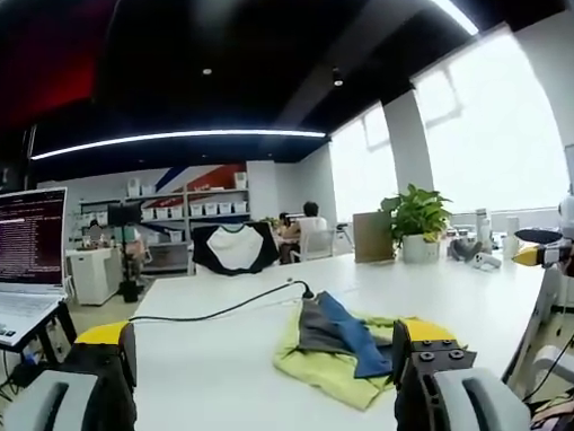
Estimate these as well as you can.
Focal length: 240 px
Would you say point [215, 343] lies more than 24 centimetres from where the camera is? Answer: Yes
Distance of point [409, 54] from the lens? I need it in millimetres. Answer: About 2047 millimetres
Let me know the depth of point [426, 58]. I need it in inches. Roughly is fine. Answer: About 80 inches
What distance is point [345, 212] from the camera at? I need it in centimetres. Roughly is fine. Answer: About 443 centimetres
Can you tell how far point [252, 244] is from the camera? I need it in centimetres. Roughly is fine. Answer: About 133 centimetres
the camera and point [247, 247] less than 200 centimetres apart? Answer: Yes
